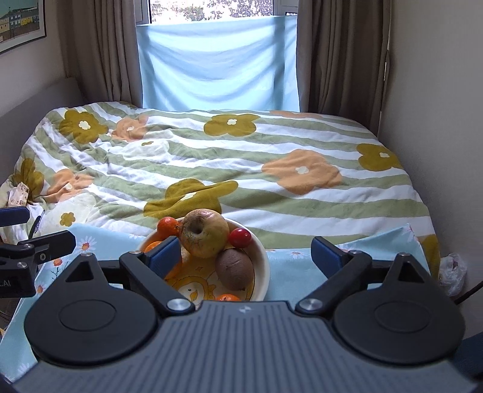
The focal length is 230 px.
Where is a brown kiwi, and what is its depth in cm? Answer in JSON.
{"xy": [234, 266], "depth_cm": 27.5}
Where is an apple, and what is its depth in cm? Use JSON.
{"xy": [203, 228], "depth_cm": 29.5}
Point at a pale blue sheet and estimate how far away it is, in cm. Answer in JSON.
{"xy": [238, 63], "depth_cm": 131.5}
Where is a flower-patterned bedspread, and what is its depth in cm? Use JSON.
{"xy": [118, 167], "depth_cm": 86.3}
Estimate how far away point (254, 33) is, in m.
1.181
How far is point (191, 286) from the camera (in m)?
0.287
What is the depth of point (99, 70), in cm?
116.3
